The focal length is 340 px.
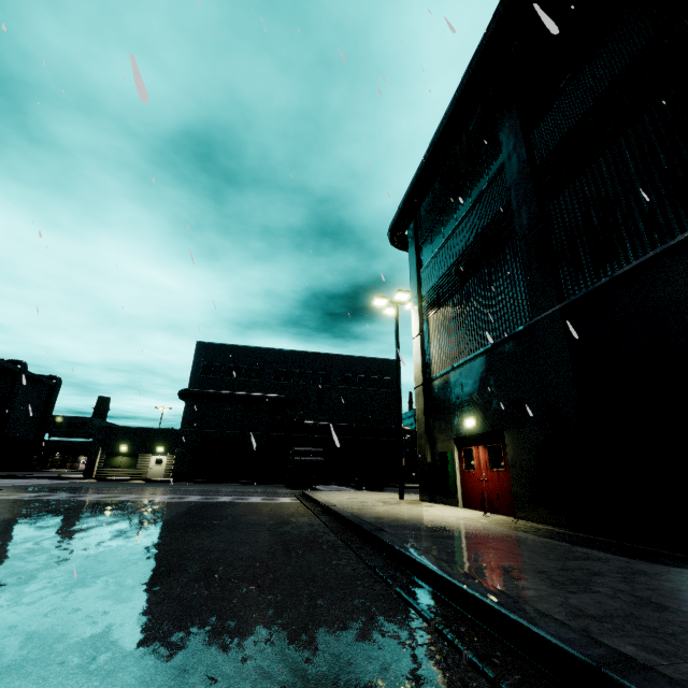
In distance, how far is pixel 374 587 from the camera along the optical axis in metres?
4.21

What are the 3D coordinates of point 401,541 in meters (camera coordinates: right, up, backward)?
(0.93, -3.20, -5.58)

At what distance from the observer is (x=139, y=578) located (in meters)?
4.27

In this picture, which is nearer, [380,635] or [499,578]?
[380,635]

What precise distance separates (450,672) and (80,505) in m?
13.9

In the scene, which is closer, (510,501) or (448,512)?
(510,501)

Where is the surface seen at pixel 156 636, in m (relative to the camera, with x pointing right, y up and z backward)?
(-1.54, -2.40, -2.82)

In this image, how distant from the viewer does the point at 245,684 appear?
223 centimetres

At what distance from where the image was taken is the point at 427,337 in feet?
52.9

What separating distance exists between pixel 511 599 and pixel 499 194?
11775 mm

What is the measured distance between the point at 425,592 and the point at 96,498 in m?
16.3

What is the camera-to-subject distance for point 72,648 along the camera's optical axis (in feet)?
8.54

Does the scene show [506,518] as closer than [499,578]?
No

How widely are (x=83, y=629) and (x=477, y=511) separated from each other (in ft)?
35.8

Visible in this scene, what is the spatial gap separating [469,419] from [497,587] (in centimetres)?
885

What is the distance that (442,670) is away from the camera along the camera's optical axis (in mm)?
2461

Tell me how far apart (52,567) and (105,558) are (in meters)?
0.67

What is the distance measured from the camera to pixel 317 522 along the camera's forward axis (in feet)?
30.9

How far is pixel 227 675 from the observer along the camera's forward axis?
2.32 metres

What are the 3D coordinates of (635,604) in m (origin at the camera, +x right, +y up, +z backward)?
(2.62, -2.34, -3.09)

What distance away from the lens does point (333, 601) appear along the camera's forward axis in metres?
3.71

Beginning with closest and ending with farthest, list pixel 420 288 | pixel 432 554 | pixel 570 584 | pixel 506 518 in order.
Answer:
1. pixel 570 584
2. pixel 432 554
3. pixel 506 518
4. pixel 420 288

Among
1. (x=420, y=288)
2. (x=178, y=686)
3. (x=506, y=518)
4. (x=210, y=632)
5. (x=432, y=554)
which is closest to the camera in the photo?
(x=178, y=686)
